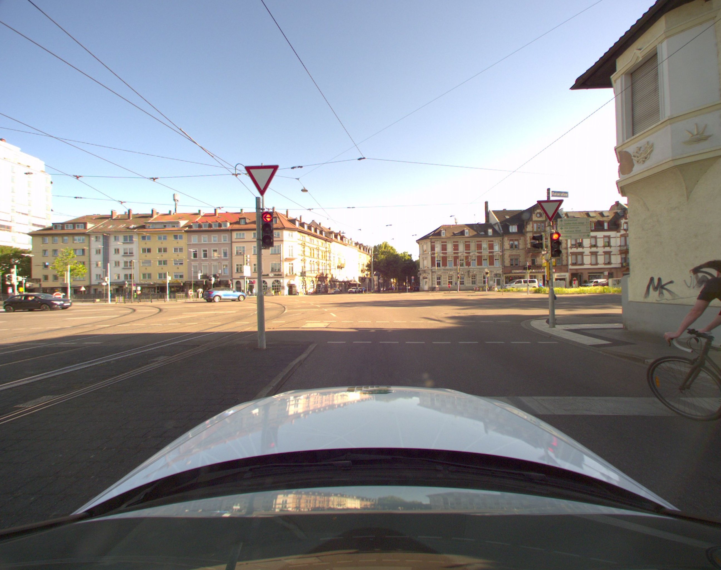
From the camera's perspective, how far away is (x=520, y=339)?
7.32 m

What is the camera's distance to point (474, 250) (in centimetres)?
5761

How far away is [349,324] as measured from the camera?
9821mm

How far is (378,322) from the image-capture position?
34.2 feet

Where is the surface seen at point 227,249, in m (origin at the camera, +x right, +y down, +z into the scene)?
(-29.76, -7.30, 58.34)

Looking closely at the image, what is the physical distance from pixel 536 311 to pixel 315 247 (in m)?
59.1

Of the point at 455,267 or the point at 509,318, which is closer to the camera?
the point at 509,318

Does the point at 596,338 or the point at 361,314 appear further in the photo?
the point at 361,314

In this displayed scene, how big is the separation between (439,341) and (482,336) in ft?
4.73

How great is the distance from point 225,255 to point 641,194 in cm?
6416

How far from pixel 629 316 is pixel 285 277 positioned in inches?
2210

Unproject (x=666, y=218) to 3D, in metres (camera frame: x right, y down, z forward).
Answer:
(7.32, -1.56, 6.57)

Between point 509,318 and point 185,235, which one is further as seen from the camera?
point 185,235

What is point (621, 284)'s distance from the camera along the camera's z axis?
7.75 m

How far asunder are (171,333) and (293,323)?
3.80m

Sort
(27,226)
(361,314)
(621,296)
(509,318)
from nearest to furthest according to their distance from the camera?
(621,296) → (509,318) → (361,314) → (27,226)

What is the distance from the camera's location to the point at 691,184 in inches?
237

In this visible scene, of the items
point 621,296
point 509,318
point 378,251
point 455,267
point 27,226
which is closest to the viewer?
point 621,296

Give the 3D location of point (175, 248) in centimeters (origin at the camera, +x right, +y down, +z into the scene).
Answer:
(-4123, -753, 5859)

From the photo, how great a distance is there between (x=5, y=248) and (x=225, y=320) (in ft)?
331

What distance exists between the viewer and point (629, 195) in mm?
7499

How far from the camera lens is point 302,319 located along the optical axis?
11653mm

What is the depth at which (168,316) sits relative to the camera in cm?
1425
